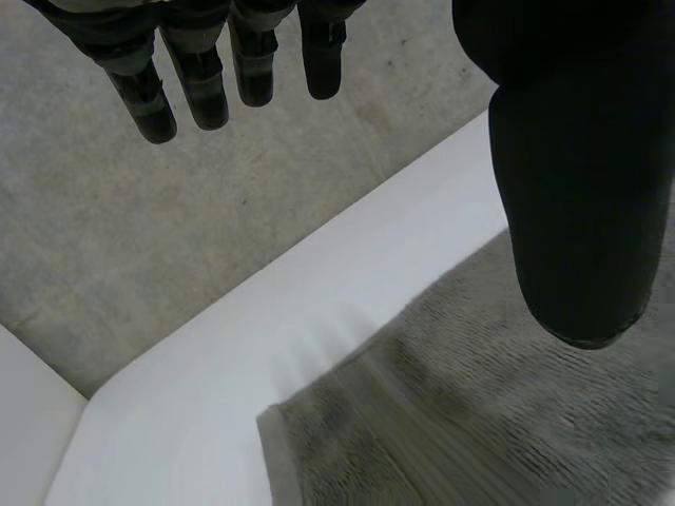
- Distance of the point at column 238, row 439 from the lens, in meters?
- ~0.336 meters
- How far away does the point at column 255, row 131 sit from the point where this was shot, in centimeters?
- ~60.0 centimeters
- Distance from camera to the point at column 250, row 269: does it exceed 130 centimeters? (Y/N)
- N
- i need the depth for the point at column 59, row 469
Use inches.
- ~18.1 inches
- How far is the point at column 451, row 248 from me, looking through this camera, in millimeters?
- ~401 millimeters
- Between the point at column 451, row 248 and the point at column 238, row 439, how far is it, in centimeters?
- ~25.6 centimeters
